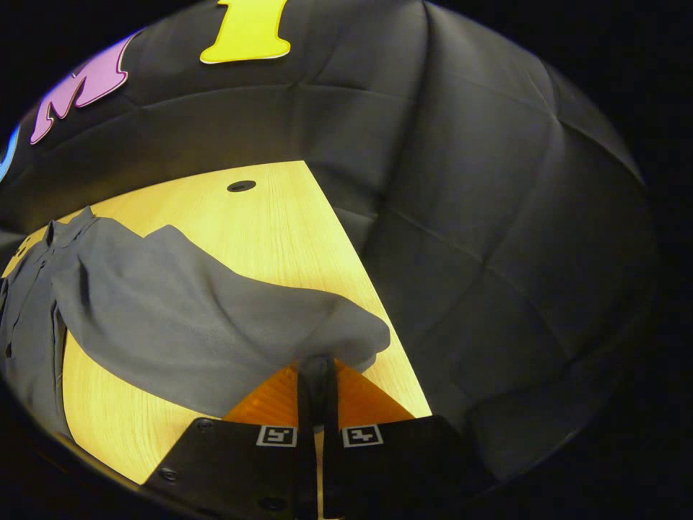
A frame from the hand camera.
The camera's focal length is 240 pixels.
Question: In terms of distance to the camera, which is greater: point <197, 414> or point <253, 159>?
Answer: point <253, 159>

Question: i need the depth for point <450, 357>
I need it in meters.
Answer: 0.502

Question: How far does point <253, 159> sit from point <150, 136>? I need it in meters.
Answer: 0.252

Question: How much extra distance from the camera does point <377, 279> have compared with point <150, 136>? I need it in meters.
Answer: 0.350

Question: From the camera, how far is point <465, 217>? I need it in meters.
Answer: 0.397

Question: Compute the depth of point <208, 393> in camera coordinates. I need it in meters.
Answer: 0.112

